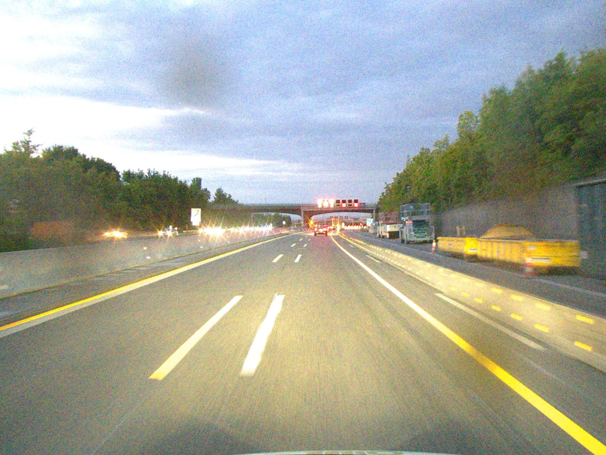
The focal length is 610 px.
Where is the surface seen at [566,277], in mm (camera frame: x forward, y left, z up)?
(17560, -7647, -1391)

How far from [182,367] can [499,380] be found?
331 centimetres

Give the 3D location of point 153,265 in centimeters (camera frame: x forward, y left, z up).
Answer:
(2134, 516, -124)

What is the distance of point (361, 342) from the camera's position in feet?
25.9

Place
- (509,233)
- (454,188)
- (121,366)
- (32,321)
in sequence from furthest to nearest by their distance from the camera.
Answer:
(454,188)
(509,233)
(32,321)
(121,366)

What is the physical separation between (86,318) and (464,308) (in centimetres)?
654

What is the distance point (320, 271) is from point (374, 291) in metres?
5.56

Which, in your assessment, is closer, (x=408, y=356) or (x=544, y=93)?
(x=408, y=356)

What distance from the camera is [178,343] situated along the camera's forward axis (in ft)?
25.9

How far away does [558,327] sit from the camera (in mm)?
7658

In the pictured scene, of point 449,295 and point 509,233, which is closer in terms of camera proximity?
point 449,295

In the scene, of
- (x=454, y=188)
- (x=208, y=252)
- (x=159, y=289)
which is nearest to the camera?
(x=159, y=289)

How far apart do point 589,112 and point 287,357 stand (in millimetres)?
26593

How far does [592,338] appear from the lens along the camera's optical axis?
6751 millimetres

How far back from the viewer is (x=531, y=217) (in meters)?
29.3

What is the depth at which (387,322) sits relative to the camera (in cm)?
960

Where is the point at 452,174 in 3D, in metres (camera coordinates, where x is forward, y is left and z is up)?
(60.07, -14.80, 5.00)

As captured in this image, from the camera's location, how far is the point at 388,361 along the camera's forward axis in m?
6.82

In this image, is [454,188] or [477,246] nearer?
[477,246]

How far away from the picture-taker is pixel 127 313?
33.9 ft

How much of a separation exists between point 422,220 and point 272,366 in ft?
147

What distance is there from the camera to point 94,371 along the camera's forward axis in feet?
20.8

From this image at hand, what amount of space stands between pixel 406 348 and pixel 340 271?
39.3 feet
